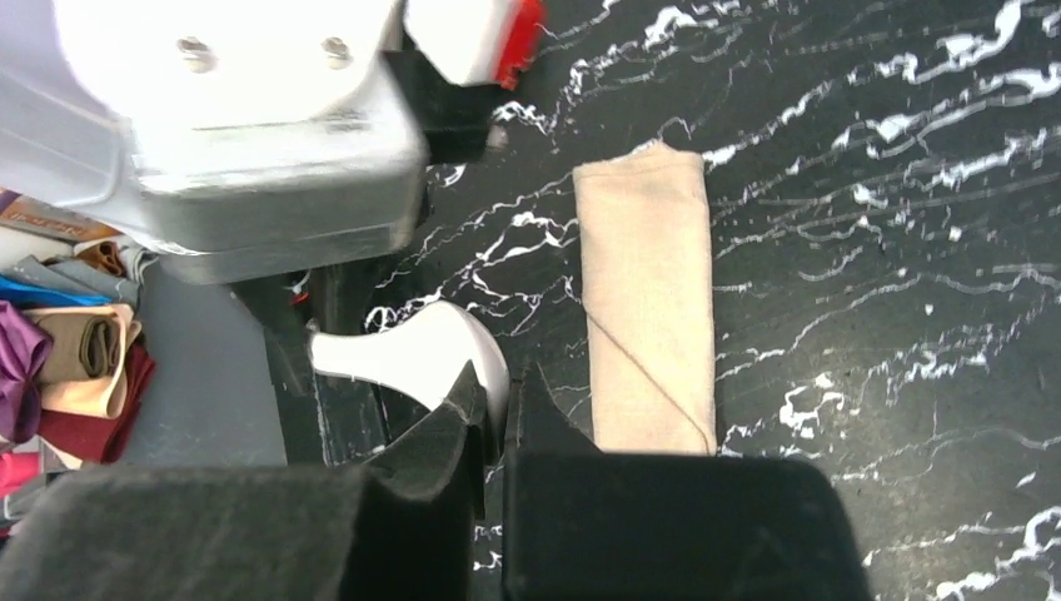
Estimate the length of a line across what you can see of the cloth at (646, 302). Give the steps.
True size ≈ 8.7 cm
Opposite edges: (585, 307), (709, 297)
Apparent size = sqrt((709 - 585)^2 + (307 - 297)^2) = 124 px
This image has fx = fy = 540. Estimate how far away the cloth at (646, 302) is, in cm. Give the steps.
Distance = focal length * true size / apparent size = 540 * 8.7 / 124 = 37.9 cm
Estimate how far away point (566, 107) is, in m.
0.462
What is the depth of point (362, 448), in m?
0.497
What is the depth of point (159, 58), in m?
0.076
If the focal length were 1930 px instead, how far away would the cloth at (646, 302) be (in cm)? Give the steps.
Distance = focal length * true size / apparent size = 1930 * 8.7 / 124 = 135.4 cm
